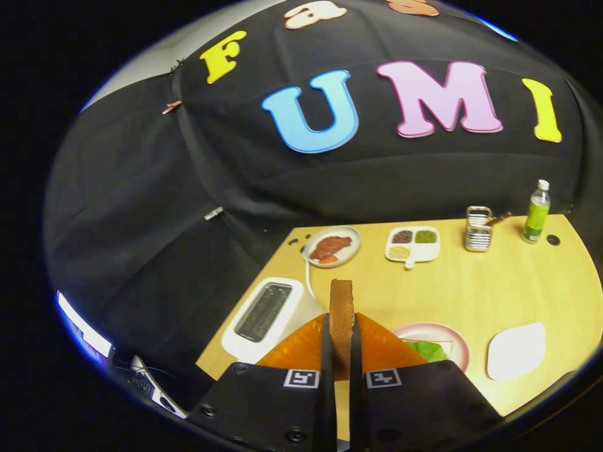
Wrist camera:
Question: At which pixel can you see a toaster, and how far away, in metres?
Answer: x=267, y=317, 0.33 m

Question: Estimate the true distance between the worktop near x=477, y=289 and the surface at x=310, y=235. (Unit: metres) Roughly is fine.
Answer: 0.65

Question: Give a pixel on the brown bread slice, and its distance along the optical axis in metres.
Answer: x=342, y=314, 0.12 m

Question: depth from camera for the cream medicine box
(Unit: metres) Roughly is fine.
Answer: Not in the image.

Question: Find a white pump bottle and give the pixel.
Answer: Can't see any white pump bottle.

Question: In this image, is the surface at x=319, y=375 over 0.039 m away from the camera?
Answer: Yes.

Question: From this vantage point, how far off is the surface at x=461, y=129 (metres)? Roughly is fine.
Answer: 0.40

